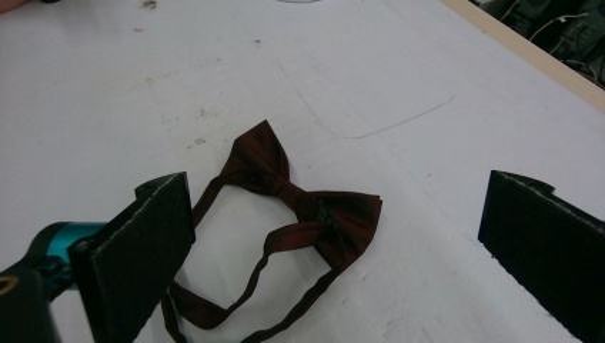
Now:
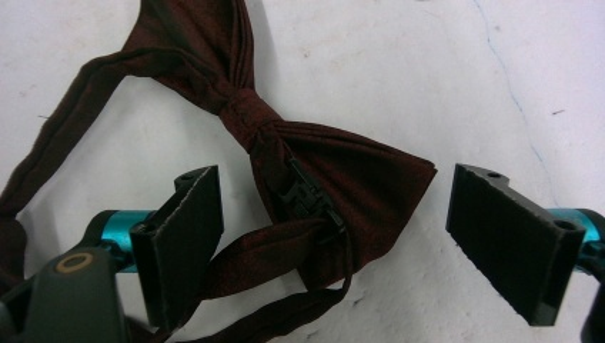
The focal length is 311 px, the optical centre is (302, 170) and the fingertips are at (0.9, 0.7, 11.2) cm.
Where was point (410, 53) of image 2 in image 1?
[357, 160]
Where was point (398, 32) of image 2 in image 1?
[349, 152]
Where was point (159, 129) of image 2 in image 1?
[240, 210]
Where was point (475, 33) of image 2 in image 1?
[384, 148]
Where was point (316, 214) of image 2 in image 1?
[326, 223]
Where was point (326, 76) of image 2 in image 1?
[321, 174]
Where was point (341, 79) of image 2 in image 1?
[329, 174]
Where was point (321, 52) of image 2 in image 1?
[316, 164]
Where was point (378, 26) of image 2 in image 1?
[340, 151]
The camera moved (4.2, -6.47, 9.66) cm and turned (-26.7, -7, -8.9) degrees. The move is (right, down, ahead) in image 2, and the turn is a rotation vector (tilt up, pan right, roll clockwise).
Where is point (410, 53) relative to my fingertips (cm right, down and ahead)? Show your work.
In image 1: (357, 160)
Lens distortion: small
Without the rotation = (357, 160) rotated by (26.7, 7, 8.9) degrees = (422, 12)
Disparity in y = 12 - 53 = -41 px
Pixels from centre = 12 - 170 = -158 px
Depth = (focal length · move down - pixels from centre · move ahead) / disparity = (311 · (-6.47) - (-158) · 9.66) / (-41) = (-2012.17 - (-1526.28)) / (-41) = -485.89 / (-41) = 11.9 cm
Right of the camera = (x - centre x) · depth / focal length = (410 - 302) · 11.9 / 311 = 4.1 cm
Down from the camera = (y - centre y) · depth / focal length = (53 - 170) · 11.9 / 311 = -4.5 cm
Offset = (right, down, depth) - fingertips = (4.1, -4.5, 11.9) - (0.9, 0.7, 11.2) = (3.2, -5.2, 0.7) cm
Would closing now pinch that exact spot? no
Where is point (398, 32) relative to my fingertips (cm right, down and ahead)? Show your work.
In image 1: (349, 152)
Lens distortion: small
Without the rotation = (349, 152) rotated by (26.7, 7, 8.9) degrees = (415, 1)
Disparity in y = 1 - 32 = -31 px
Pixels from centre = 1 - 170 = -169 px
Depth = (focal length · move down - pixels from centre · move ahead) / disparity = (311 · (-6.47) - (-169) · 9.66) / (-31) = (-2012.17 - (-1632.54)) / (-31) = -379.63 / (-31) = 12.2 cm
Right of the camera = (x - centre x) · depth / focal length = (398 - 302) · 12.2 / 311 = 3.8 cm
Down from the camera = (y - centre y) · depth / focal length = (32 - 170) · 12.2 / 311 = -5.4 cm
Offset = (right, down, depth) - fingertips = (3.8, -5.4, 12.2) - (0.9, 0.7, 11.2) = (2.9, -6.1, 1.0) cm
Would closing now pinch that exact spot? no
